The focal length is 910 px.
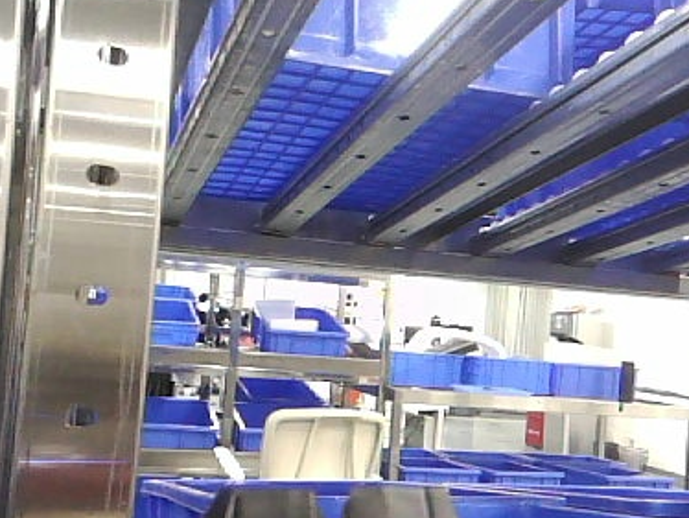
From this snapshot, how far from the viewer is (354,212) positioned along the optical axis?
46.50 inches

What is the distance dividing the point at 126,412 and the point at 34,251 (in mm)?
73

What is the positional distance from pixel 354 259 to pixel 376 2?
1.621 ft

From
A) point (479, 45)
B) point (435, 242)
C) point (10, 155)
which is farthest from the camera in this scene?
point (435, 242)

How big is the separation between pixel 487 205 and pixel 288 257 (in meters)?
0.255

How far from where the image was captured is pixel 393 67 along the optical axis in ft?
2.444

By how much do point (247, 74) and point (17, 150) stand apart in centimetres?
34.7

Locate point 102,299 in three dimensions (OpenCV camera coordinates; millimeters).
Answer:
(-97, 16, 361)

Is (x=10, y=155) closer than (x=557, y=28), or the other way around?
(x=10, y=155)

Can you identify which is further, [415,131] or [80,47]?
[415,131]

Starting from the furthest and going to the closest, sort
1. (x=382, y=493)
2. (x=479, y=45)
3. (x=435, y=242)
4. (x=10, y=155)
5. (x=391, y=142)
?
(x=435, y=242) > (x=391, y=142) > (x=479, y=45) > (x=10, y=155) > (x=382, y=493)

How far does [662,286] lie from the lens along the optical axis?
135.2cm

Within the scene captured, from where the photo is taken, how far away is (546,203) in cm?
109.5

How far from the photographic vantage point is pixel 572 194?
3.442 ft

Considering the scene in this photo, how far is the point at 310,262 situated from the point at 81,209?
0.802 metres

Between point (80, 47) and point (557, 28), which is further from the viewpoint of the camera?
point (557, 28)

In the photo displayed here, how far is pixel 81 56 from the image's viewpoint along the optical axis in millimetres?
361

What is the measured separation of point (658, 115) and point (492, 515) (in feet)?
1.261

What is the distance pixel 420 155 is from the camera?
0.954m

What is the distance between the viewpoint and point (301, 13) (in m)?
0.583

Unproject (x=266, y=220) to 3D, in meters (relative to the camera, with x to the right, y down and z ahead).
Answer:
(-0.097, -0.048, 1.124)

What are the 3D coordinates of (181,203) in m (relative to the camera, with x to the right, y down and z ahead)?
(-0.183, -0.062, 1.013)

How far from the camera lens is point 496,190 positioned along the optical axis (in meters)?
1.065
